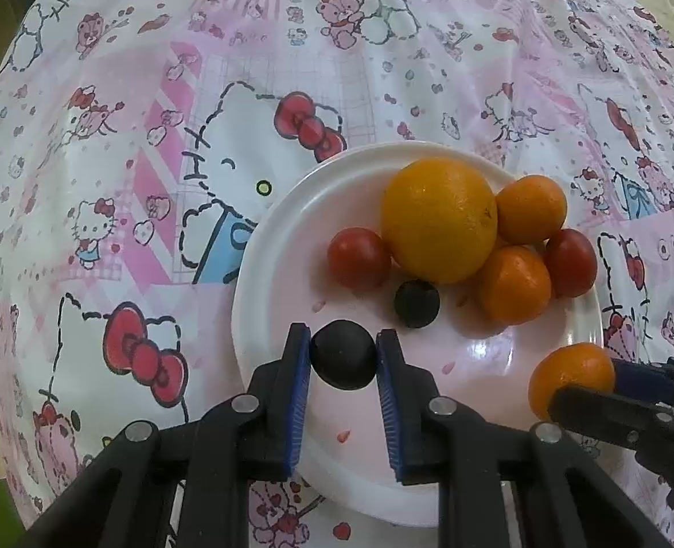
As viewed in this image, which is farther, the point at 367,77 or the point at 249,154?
the point at 367,77

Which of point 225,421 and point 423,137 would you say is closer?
point 225,421

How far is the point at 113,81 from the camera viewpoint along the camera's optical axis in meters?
0.173

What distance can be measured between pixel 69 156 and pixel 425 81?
0.233 meters

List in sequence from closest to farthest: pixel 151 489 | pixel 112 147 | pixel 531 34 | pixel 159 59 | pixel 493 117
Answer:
pixel 151 489, pixel 112 147, pixel 159 59, pixel 493 117, pixel 531 34

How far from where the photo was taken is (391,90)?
21.3 cm

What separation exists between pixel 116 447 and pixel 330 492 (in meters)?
0.087

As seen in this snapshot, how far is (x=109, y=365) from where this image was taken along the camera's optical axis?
0.419 feet

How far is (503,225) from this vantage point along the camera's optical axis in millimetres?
166

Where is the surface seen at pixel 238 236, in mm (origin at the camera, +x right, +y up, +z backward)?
(-48, 18, -168)

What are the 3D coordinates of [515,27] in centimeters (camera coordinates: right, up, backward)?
(17.6, 23.9, -25.1)

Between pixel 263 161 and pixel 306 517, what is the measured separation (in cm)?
18.7

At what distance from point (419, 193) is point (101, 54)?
0.813 ft

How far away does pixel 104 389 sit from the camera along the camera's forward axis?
12.5 centimetres

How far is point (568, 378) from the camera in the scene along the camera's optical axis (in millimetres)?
118

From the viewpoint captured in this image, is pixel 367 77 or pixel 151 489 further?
pixel 367 77

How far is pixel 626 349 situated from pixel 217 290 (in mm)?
244

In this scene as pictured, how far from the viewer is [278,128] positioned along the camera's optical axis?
19.6cm

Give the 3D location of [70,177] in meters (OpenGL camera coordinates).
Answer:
(-0.147, 0.050, -0.148)

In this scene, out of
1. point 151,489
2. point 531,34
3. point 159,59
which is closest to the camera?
point 151,489

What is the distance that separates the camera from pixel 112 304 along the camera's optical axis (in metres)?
0.136

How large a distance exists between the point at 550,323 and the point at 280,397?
0.551ft

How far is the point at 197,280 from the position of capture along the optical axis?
15.6cm
